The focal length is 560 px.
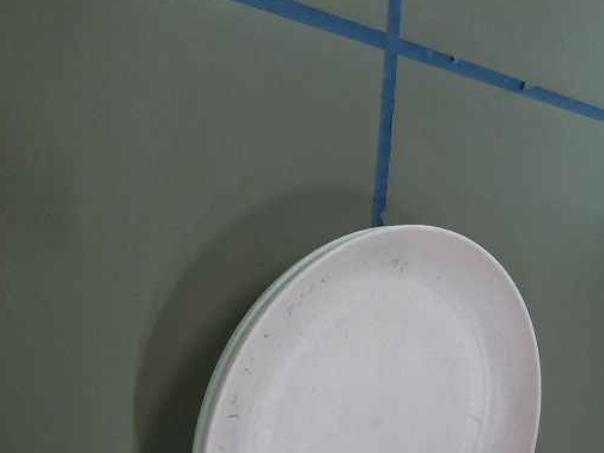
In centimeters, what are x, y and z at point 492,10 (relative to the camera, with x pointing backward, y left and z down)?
(-37.5, -12.9, -14.7)

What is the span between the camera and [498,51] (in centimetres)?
38.0

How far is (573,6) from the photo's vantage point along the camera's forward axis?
425 millimetres

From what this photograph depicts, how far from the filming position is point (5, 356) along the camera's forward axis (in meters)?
0.226

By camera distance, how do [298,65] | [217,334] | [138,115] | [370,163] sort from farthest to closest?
[370,163], [298,65], [217,334], [138,115]

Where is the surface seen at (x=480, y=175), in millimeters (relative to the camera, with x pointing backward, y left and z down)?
(-374, -120, -35)

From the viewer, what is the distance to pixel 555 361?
0.428 m

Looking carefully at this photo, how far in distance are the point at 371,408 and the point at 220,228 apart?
13.2 centimetres

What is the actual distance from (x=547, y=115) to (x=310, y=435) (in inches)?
11.38

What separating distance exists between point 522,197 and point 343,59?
0.177 meters

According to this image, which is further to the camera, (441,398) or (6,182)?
(441,398)

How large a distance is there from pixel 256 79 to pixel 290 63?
2.2 cm

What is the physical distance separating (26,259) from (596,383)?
0.441m

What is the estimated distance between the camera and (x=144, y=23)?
9.90 inches

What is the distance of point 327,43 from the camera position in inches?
11.99

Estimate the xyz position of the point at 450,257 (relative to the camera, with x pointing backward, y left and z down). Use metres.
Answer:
(-0.312, -0.084, 0.018)

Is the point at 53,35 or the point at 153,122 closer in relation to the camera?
the point at 53,35

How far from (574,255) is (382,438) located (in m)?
0.231

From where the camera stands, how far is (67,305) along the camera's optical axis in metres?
0.238

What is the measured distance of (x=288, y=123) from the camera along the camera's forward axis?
29.3 centimetres

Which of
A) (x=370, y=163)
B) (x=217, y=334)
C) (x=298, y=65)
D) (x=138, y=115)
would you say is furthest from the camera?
(x=370, y=163)

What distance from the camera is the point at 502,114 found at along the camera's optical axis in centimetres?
38.4

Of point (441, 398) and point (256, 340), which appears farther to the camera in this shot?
point (441, 398)
